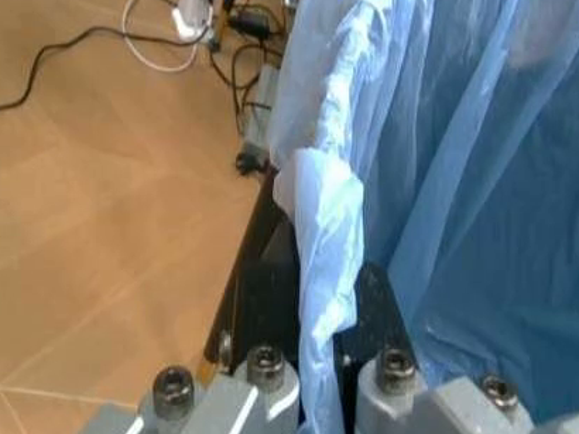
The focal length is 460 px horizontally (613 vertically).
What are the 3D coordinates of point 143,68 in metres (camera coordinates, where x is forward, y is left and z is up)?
(1.070, 0.344, 0.261)

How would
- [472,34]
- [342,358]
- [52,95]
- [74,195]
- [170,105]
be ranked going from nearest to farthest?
[342,358]
[472,34]
[74,195]
[52,95]
[170,105]

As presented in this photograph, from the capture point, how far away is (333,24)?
13.0 centimetres

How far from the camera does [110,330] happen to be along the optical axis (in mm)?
707

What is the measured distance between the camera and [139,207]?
0.85m

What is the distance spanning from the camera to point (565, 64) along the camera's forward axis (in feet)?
0.59

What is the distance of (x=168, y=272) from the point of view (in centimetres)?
80.3

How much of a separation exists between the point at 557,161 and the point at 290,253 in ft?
0.46

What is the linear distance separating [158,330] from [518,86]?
2.144 feet

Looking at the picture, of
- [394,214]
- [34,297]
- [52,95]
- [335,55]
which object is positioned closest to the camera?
[335,55]

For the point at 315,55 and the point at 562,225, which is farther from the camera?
the point at 562,225

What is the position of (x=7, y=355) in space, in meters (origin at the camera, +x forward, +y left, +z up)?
(0.631, 0.408, -0.150)

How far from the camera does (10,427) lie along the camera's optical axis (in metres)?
0.58

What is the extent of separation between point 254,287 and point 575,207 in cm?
16.2

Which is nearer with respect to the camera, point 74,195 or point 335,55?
point 335,55

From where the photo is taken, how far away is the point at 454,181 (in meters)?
0.20

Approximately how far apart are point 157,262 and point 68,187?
0.652ft

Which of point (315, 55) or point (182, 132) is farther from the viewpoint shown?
point (182, 132)

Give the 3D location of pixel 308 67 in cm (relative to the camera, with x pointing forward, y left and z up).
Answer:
(13.2, -0.5, 3.2)

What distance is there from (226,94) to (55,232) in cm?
50.6

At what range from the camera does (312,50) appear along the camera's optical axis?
0.13 meters

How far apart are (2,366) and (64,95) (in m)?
0.47

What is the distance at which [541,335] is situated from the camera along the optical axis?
221 millimetres
